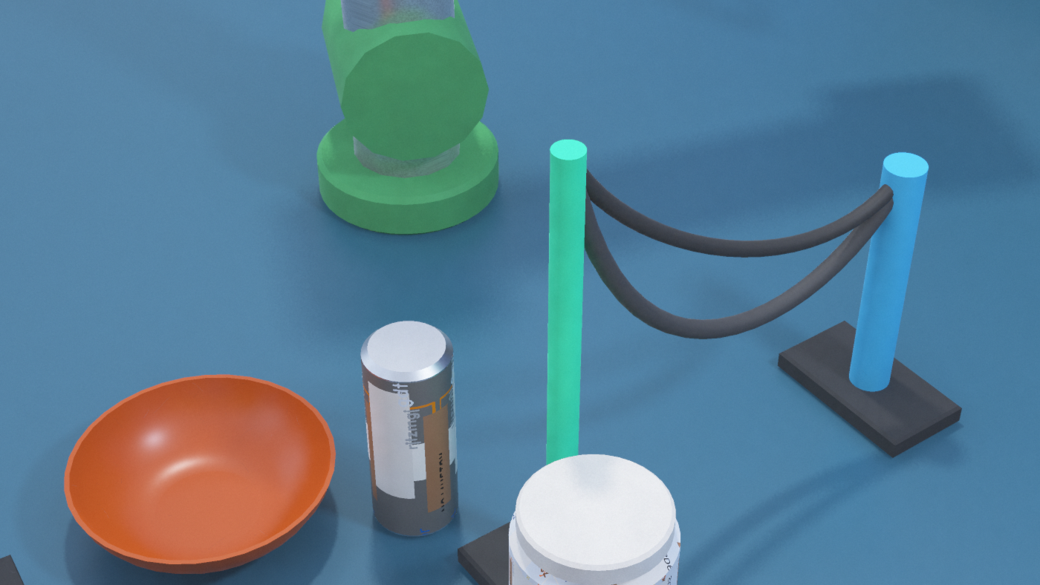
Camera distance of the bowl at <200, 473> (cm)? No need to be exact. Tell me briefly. The bowl at <200, 473> sits about 107 cm away.
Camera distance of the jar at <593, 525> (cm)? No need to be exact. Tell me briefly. The jar at <593, 525> sits about 86 cm away.
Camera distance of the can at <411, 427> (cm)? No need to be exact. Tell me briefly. The can at <411, 427> sits about 97 cm away.
